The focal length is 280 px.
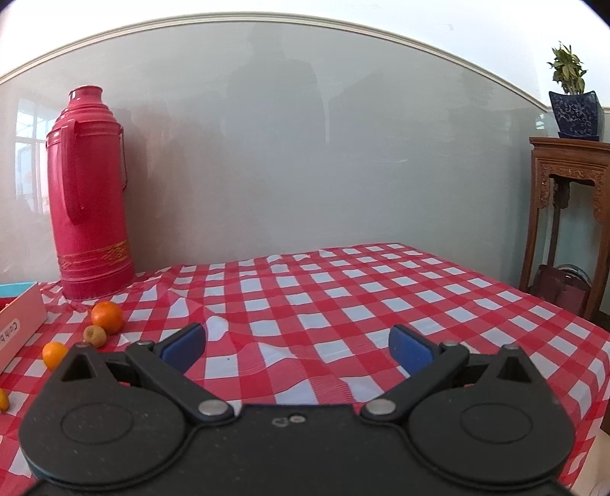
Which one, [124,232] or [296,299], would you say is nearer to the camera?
[296,299]

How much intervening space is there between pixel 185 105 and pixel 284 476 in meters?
0.580

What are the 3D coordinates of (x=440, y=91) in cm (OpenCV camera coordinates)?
(37.9, -44.6, 58.8)

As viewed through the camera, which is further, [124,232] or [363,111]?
[363,111]

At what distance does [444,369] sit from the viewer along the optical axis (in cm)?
7.0

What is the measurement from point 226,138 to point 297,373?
17.94 inches

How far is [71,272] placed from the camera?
1.117 feet

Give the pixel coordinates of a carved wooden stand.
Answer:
[570,148]

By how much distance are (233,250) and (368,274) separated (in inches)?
10.60

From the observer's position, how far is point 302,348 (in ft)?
0.834

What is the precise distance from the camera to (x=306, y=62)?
0.495m

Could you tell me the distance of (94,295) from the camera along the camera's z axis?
360mm

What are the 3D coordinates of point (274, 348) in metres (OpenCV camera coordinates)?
(-0.020, 0.077, 0.237)

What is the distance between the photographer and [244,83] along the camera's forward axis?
47.8 cm

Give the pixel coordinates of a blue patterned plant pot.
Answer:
[576,115]

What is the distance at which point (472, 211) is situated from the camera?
0.702 metres

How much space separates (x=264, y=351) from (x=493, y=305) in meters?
0.285

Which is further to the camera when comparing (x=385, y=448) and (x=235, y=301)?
(x=235, y=301)

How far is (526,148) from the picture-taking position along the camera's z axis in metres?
0.728
